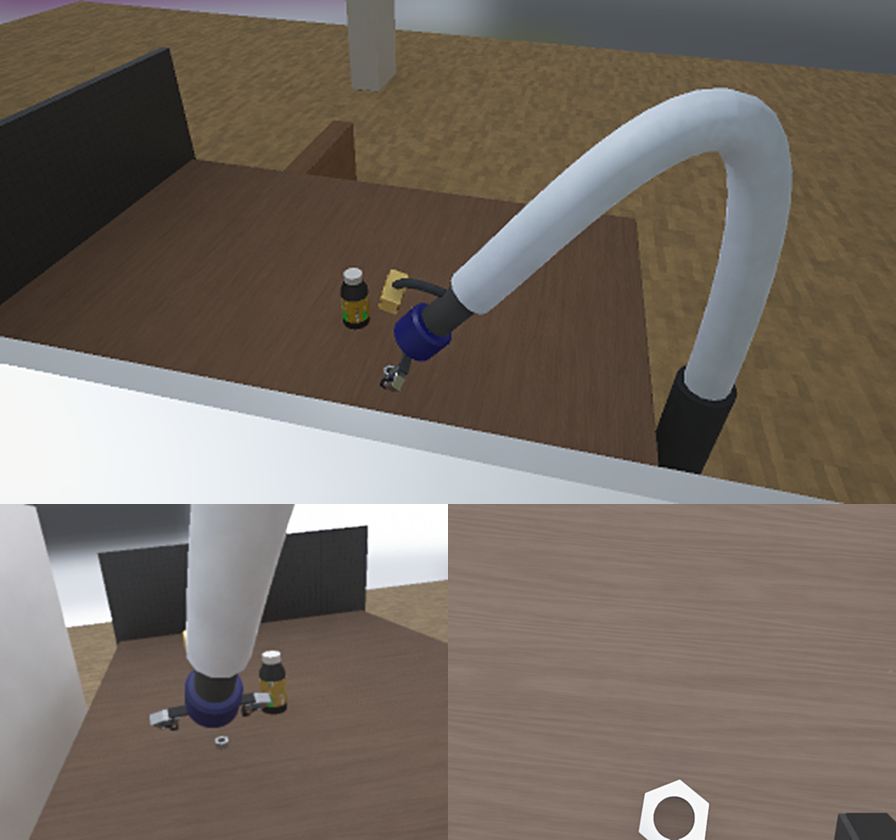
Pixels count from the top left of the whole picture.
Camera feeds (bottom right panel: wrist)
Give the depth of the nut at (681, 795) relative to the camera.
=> 14.5cm, roughly.
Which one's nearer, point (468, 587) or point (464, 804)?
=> Point (464, 804) is in front.
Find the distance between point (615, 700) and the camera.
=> That's 16.5cm.
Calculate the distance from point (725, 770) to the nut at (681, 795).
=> The distance is about 2.0cm.
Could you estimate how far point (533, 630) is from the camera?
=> Approximately 17.3cm.
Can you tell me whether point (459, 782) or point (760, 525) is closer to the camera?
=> Point (459, 782) is closer.
